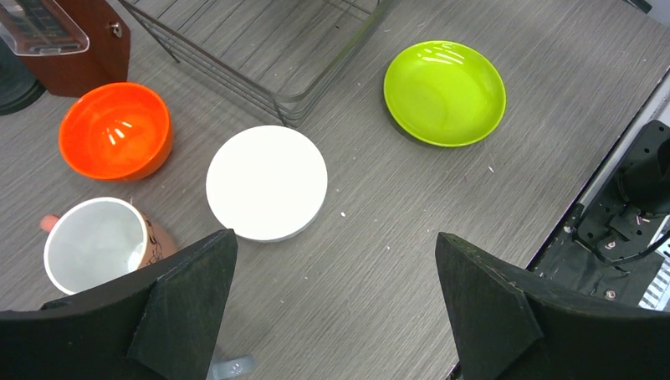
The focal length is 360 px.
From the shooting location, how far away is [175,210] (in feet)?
1.342

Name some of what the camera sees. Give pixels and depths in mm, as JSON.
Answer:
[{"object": "table", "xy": [389, 242], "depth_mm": 400}, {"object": "mug", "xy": [96, 242], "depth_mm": 336}, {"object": "lime plate", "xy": [444, 92], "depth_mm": 461}, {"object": "white bowl", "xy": [268, 182], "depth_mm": 360}]

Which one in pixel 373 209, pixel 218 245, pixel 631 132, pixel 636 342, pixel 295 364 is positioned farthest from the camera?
pixel 631 132

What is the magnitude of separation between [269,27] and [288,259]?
312 mm

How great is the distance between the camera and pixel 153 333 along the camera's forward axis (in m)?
0.084

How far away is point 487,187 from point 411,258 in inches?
5.01

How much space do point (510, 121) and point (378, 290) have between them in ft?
0.887

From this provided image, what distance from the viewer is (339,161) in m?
0.431

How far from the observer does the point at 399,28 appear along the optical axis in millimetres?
496

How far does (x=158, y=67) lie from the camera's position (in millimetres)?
470

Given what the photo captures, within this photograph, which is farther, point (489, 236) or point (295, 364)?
point (489, 236)

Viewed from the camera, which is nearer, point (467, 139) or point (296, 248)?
point (296, 248)

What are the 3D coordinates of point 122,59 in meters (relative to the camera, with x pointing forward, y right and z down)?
(0.459, -0.268, -0.164)

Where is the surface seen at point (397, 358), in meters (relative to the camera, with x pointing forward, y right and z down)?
(0.362, 0.064, 0.171)

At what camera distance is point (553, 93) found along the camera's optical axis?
466mm

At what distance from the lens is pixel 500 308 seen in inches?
3.48

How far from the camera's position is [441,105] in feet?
1.491

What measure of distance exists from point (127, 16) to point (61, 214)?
10.98 inches
